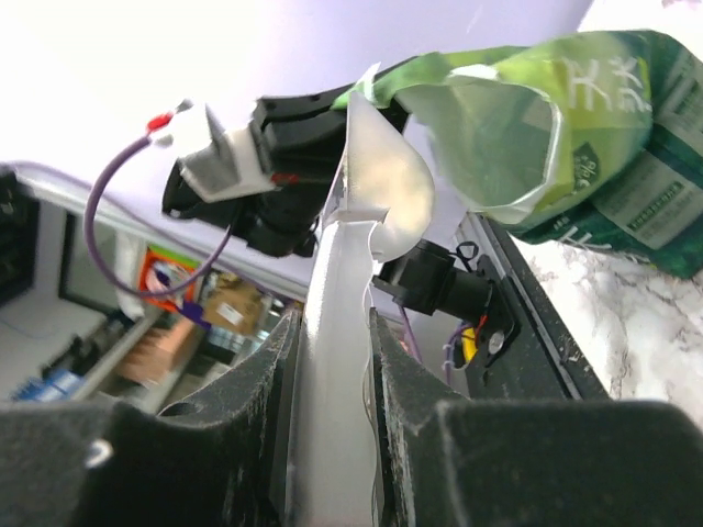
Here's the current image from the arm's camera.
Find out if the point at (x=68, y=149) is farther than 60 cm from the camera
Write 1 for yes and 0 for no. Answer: 1
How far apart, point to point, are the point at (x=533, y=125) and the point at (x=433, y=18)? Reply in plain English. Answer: Going straight from the point at (x=533, y=125) to the point at (x=433, y=18) covers 54.4 cm.
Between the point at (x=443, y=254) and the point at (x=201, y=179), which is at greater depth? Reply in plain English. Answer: Of the pair the point at (x=443, y=254) and the point at (x=201, y=179), the one farther out is the point at (x=443, y=254).
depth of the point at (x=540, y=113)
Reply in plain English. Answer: The scene depth at the point at (x=540, y=113) is 23.8 cm.
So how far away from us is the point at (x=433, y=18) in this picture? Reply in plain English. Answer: Looking through the camera, the point at (x=433, y=18) is about 68.5 cm away.
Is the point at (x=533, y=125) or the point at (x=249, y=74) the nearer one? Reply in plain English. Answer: In the depth comparison of the point at (x=533, y=125) and the point at (x=249, y=74), the closer one is the point at (x=533, y=125).
